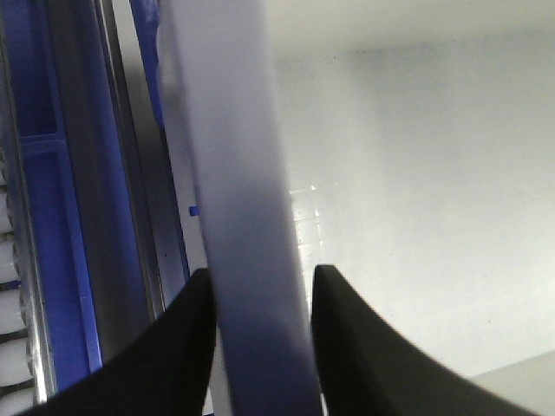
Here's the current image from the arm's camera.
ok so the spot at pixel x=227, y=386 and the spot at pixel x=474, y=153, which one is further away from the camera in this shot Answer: spot at pixel x=474, y=153
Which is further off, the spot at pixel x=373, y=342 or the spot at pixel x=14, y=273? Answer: spot at pixel x=14, y=273
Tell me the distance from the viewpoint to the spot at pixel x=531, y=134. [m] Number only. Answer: 0.340
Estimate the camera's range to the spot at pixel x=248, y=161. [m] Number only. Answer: 0.083
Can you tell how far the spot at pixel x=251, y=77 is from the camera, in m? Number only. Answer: 0.081
